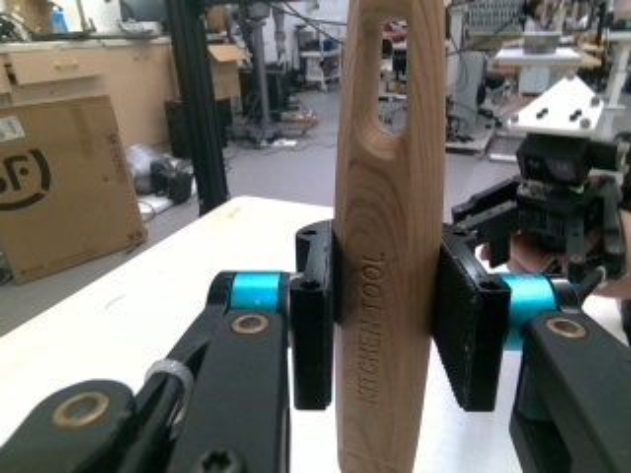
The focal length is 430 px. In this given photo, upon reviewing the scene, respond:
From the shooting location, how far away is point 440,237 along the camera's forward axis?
0.091 m

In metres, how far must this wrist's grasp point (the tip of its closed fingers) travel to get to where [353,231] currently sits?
0.026

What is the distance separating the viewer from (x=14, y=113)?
1552 mm

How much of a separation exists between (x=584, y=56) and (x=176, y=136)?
2825 millimetres

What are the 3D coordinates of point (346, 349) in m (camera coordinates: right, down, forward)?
(0.007, 0.026, 0.097)

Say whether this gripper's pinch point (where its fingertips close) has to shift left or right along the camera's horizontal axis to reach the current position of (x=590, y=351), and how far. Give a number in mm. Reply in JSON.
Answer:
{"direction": "right", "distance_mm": 25}

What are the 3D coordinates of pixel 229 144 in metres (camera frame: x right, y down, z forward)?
(-0.690, -0.745, 3.523)

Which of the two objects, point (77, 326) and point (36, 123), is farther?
point (36, 123)

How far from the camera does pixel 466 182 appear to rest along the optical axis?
2.575 m

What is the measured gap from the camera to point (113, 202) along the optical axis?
1867 millimetres

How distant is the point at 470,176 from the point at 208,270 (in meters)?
2.447

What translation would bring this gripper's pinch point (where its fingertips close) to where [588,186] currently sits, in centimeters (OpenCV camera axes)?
(16.7, -4.1, 16.3)

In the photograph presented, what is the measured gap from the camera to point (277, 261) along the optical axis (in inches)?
21.63

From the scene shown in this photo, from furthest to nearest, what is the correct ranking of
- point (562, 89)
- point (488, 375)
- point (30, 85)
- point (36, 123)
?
point (30, 85)
point (36, 123)
point (562, 89)
point (488, 375)

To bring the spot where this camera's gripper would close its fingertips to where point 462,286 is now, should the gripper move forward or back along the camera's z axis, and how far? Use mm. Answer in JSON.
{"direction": "back", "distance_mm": 33}

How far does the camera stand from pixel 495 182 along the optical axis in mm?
2557

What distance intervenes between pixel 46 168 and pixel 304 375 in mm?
1907

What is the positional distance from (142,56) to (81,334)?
3.024 metres

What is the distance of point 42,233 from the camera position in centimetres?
173.7

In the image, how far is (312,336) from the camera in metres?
0.078

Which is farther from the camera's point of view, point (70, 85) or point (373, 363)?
point (70, 85)

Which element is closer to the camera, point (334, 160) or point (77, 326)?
point (77, 326)

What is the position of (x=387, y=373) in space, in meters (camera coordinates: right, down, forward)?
(0.016, 0.031, 0.095)

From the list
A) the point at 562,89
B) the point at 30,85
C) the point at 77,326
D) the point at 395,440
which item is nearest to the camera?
the point at 395,440

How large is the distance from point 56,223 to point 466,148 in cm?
256.8

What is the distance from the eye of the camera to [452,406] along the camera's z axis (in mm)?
331

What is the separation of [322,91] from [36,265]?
13.484ft
